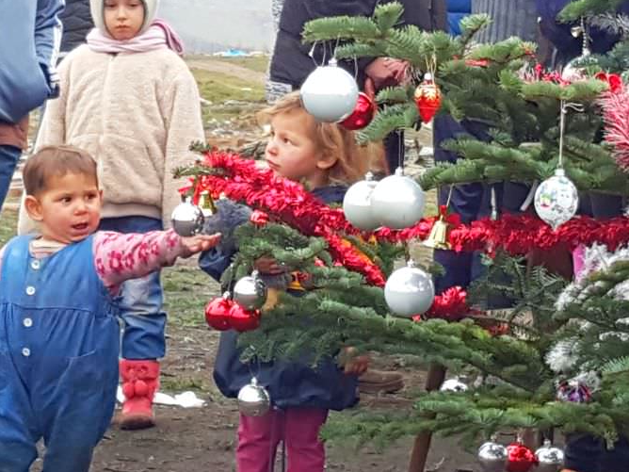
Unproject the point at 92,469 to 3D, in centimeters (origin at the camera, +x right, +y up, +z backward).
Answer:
(-75, -79, -578)

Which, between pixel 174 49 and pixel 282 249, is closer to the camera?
pixel 282 249

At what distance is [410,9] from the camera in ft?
20.0

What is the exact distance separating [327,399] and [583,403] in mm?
1164

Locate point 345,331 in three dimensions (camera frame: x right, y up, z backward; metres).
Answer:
(0.07, -0.23, -4.06)

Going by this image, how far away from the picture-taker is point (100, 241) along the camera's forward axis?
4.81m

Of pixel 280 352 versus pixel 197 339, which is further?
pixel 197 339

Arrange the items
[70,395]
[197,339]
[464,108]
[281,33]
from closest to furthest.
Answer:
1. [464,108]
2. [70,395]
3. [281,33]
4. [197,339]

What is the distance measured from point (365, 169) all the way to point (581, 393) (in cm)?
126

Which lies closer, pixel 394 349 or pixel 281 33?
pixel 394 349

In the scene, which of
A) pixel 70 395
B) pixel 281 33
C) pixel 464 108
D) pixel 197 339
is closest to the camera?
pixel 464 108

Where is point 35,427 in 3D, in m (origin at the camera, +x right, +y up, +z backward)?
(-0.79, -0.54, -4.81)

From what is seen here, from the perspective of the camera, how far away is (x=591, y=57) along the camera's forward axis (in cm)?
433

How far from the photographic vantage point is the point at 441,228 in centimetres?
391

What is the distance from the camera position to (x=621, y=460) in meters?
5.23

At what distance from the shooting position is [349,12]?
19.5ft

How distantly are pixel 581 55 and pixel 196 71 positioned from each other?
52.8 ft

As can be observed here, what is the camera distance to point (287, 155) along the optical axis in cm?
479

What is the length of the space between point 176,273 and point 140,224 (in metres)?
3.54

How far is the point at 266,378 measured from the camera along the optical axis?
474 cm

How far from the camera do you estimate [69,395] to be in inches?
187

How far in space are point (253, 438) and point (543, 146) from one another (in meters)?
1.55

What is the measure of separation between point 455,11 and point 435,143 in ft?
3.01
